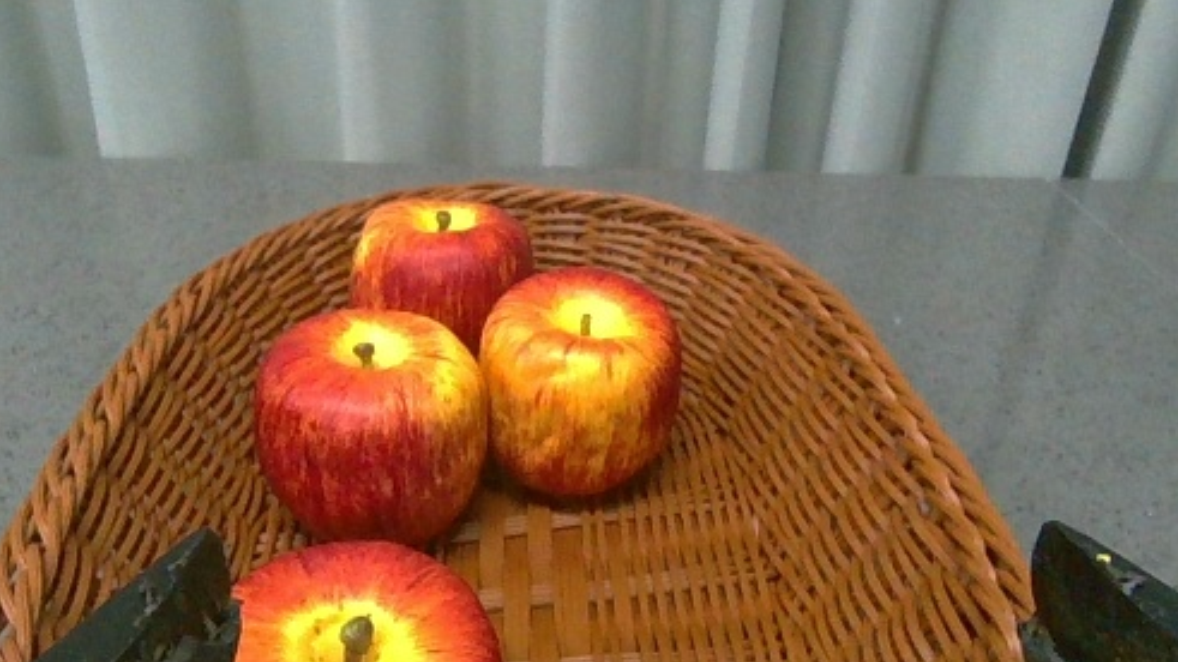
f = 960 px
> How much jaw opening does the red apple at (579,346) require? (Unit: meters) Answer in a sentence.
From the image, the width of the red apple at (579,346) is estimated at 0.060 meters.
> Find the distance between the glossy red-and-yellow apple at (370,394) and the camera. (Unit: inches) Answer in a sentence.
The glossy red-and-yellow apple at (370,394) sits 10.4 inches from the camera.
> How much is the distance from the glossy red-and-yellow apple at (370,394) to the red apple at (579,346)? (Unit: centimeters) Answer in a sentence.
The distance separating the glossy red-and-yellow apple at (370,394) and the red apple at (579,346) is roughly 6.6 centimeters.
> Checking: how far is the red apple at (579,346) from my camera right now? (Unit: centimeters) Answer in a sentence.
From the lens, the red apple at (579,346) is about 29.2 centimeters away.
